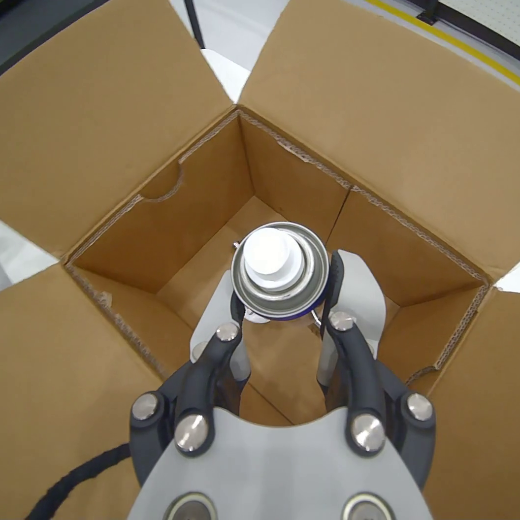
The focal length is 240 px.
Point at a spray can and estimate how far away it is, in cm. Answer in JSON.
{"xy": [279, 276], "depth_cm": 9.5}
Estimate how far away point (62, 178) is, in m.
0.185
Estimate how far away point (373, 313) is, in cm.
9.1
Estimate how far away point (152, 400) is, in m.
0.070
